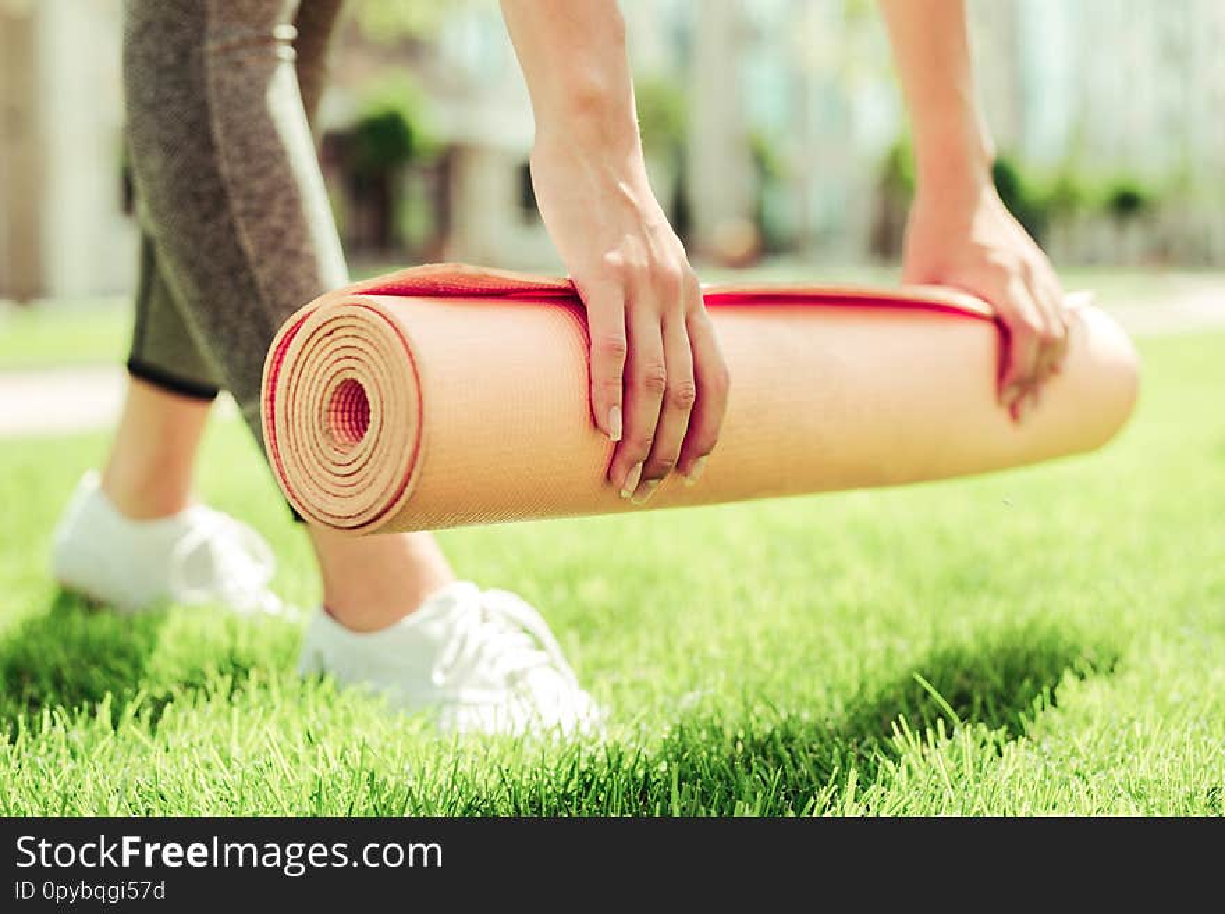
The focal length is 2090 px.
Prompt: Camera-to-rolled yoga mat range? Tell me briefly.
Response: The depth of the rolled yoga mat is 1.22 m.

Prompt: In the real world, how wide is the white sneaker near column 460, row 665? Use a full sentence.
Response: Width-wise, the white sneaker near column 460, row 665 comes in at 0.11 m.

